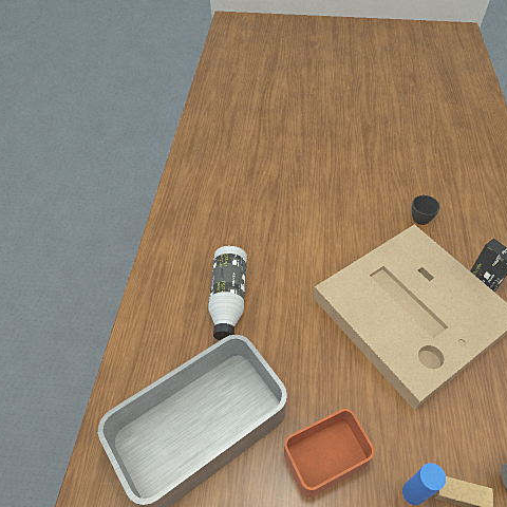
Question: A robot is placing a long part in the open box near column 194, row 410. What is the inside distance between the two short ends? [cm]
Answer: Approx. 20.4 cm

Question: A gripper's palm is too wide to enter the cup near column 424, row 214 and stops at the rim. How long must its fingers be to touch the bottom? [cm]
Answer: Approx. 2.9 cm

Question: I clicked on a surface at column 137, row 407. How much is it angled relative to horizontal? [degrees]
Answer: Approx. 90°

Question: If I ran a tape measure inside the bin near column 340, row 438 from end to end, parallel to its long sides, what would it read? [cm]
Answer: Approx. 9.1 cm

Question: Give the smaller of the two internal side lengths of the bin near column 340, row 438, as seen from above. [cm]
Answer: Approx. 6.1 cm

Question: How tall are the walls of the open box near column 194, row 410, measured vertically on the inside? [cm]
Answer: Approx. 5.3 cm

